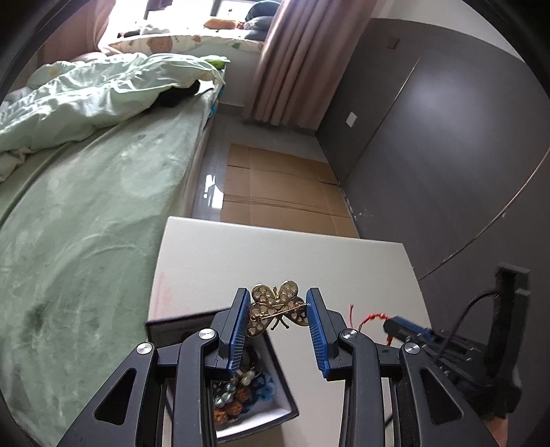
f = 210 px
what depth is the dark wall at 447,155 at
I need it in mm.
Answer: Its depth is about 524 millimeters.
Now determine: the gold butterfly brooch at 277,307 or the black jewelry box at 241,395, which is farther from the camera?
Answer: The black jewelry box lies farther out.
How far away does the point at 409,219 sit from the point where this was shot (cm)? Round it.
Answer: It's roughly 71 centimeters from the lens.
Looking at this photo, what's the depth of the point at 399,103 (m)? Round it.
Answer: Estimated at 0.71 meters.
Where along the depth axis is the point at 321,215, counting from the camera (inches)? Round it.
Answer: 40 inches from the camera.
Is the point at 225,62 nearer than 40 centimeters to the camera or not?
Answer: nope
